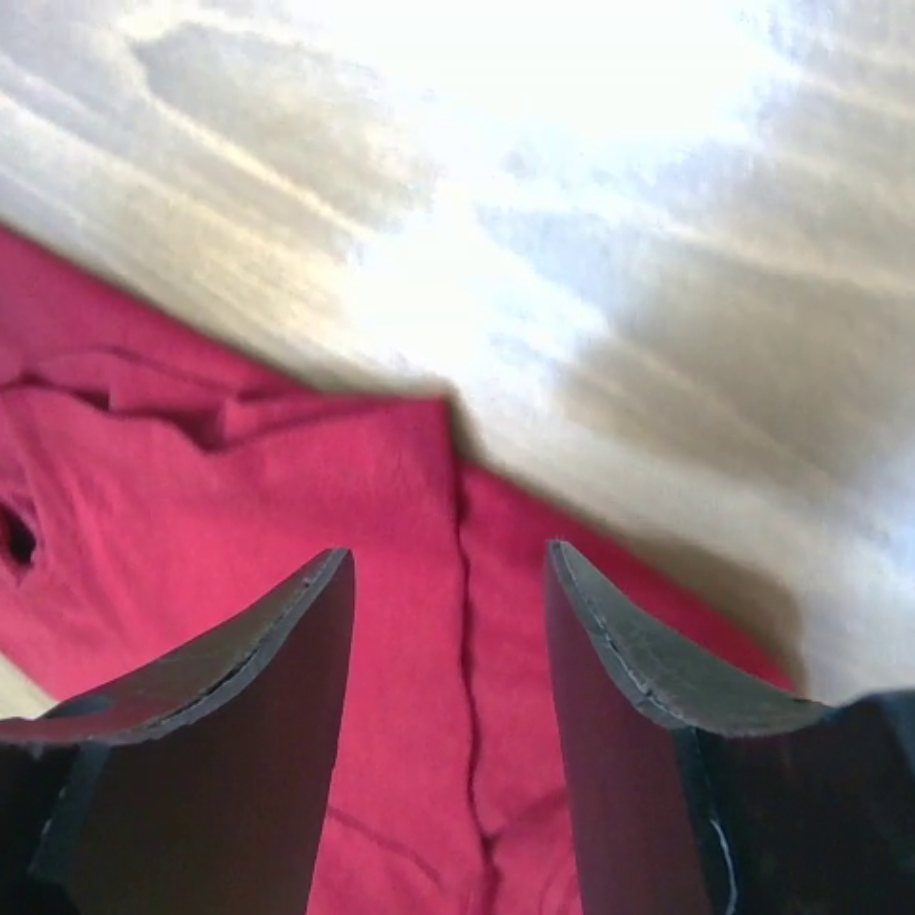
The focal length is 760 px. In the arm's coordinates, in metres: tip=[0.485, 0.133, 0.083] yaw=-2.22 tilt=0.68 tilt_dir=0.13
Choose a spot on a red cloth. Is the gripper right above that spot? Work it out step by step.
Red cloth: pixel (174, 471)
Where the gripper would land: (548, 471)
Error right in the image ≈ -0.126 m
Error up in the image ≈ -0.022 m
Image right, in the arm's axes = (cos(yaw), sin(yaw)) = (cos(-2.22), sin(-2.22)) = (-0.605, -0.797)
Image up, in the arm's axes = (-sin(yaw), cos(yaw)) = (0.797, -0.605)
Move = error right · image right + error up · image up = -0.126 · (-0.605, -0.797) + (-0.022) · (0.797, -0.605) = (0.059, 0.114) m
Goal = tip + move = (0.485, 0.133) + (0.059, 0.114) = (0.544, 0.247) m
Distance to move = √(0.059² + 0.114²) = 0.128 m
Lined up (within 0.02 m)? 0.128 ≥ 0.02, so no
